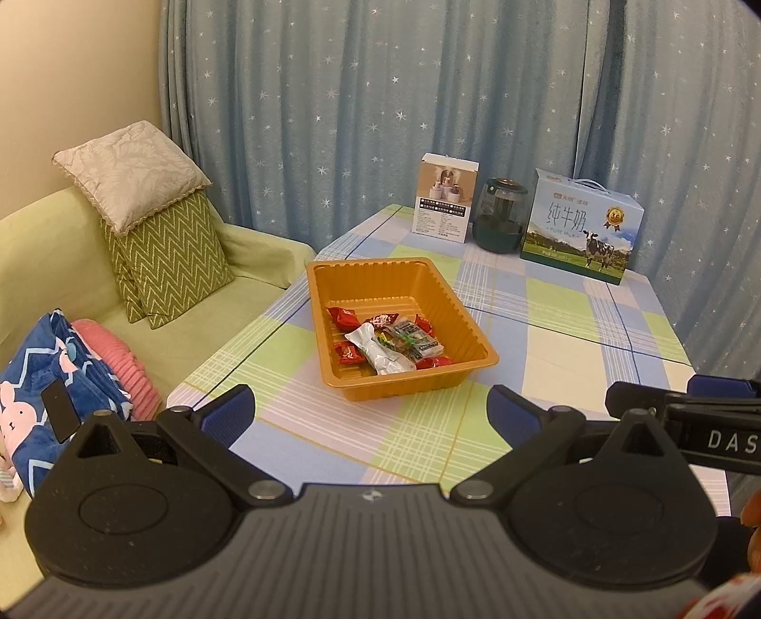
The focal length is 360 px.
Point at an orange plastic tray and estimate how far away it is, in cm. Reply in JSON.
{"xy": [410, 286], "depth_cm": 62.2}
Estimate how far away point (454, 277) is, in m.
0.699
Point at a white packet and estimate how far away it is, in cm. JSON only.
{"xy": [386, 362], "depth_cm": 46.0}
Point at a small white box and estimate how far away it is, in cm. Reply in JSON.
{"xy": [445, 179], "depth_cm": 77.5}
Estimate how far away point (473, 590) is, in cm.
3.6
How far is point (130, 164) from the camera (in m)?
0.870
